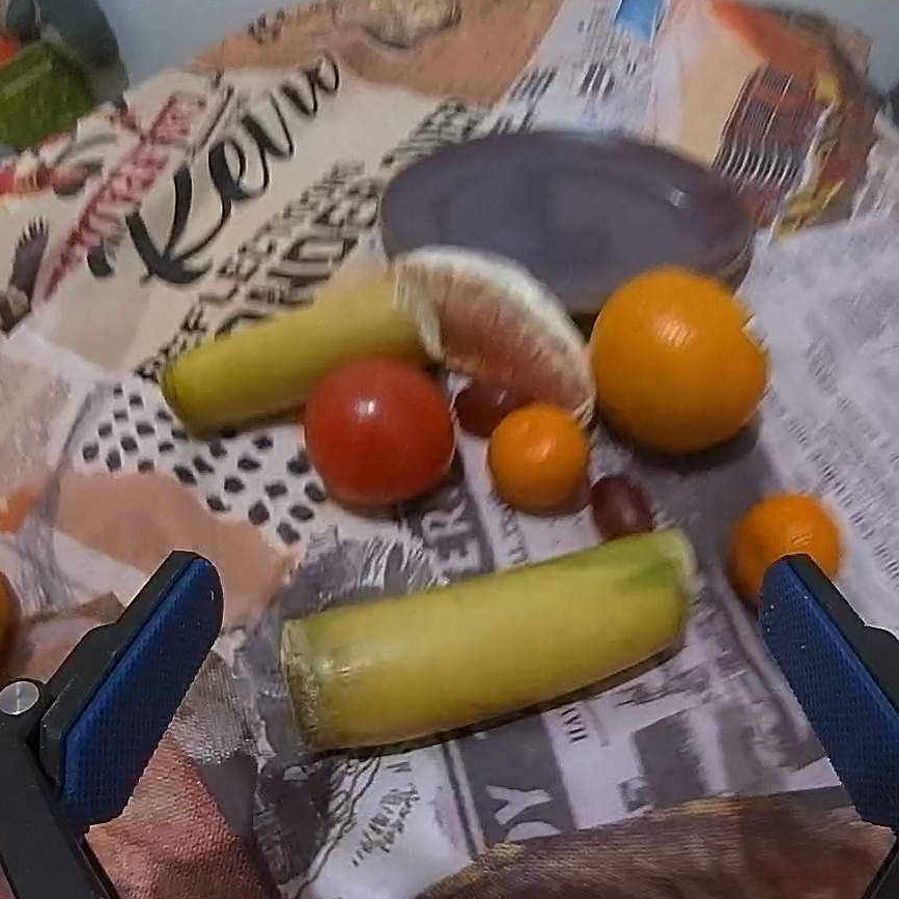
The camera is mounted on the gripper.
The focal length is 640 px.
Q: If the red tomato located at x=377, y=420 slid steadily rightward across the picture while the large orange located at x=676, y=359 stayed put, would their side-to-side gap shrink at first? Return JSON.
A: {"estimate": "yes"}
Q: In a left-right mirrored copy of this photo, which side shows the dark plate located at x=590, y=209, right or left? Return JSON.
A: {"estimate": "left"}
